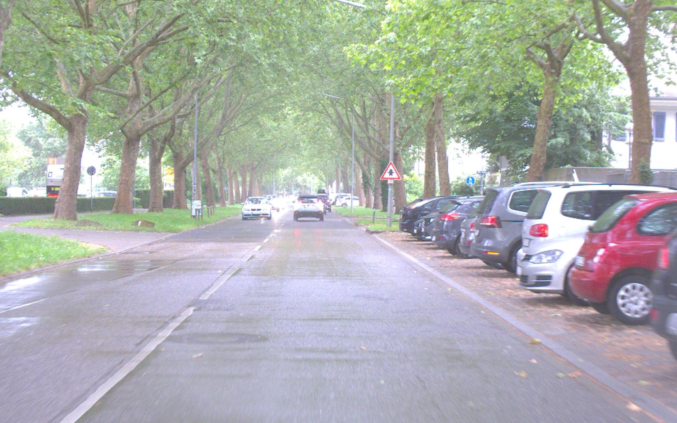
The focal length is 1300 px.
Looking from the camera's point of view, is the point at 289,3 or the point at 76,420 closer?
the point at 76,420

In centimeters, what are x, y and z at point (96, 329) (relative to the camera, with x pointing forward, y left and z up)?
(1548, 289, -139)

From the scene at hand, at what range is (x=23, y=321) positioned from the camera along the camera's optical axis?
16.5 metres

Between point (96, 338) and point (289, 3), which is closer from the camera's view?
point (96, 338)

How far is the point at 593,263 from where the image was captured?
606 inches

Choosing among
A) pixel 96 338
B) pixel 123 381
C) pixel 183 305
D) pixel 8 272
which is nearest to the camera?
pixel 123 381

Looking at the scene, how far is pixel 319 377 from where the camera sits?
1106 cm

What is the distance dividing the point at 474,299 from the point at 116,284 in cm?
692

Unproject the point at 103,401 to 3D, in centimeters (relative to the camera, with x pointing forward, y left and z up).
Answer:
(983, 178, -143)

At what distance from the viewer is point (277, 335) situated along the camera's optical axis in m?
14.6

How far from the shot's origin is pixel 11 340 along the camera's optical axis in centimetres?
1402

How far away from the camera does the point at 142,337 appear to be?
47.0 ft

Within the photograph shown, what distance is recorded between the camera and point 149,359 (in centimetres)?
1230

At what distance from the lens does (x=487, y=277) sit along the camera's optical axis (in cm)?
2495

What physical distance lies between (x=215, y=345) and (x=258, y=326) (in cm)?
211

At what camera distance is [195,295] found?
20213 millimetres

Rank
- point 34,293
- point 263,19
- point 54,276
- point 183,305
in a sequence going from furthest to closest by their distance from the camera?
1. point 263,19
2. point 54,276
3. point 34,293
4. point 183,305

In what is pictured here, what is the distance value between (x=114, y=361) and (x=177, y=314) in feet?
16.0

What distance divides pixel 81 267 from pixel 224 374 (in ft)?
60.0

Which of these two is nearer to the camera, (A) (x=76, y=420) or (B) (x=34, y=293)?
(A) (x=76, y=420)

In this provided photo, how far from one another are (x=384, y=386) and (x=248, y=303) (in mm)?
7994

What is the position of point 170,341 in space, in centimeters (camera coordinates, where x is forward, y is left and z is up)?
(1388, 180, -138)

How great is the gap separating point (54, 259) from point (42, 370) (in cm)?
1756
